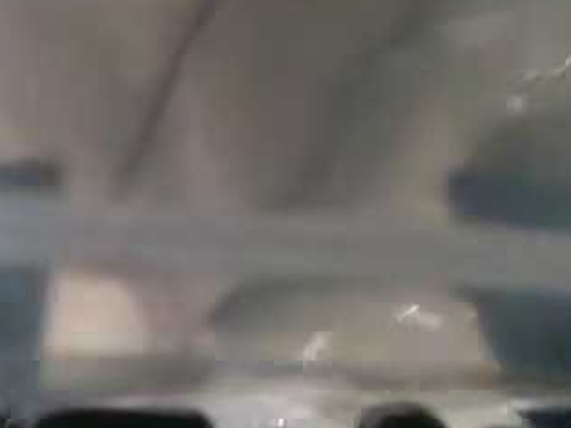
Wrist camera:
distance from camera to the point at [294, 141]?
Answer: 14 centimetres
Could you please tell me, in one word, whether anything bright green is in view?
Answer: No
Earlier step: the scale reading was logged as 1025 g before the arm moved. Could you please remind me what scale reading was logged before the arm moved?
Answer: 1025 g
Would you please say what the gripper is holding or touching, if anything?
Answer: The view is too blurry to tell whether the gripper is holding or touching anything.
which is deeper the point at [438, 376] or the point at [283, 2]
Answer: the point at [283, 2]
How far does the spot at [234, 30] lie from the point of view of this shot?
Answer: 13 centimetres
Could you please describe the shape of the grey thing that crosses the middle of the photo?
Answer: It looks like a long, fairly straight band running from side to side.
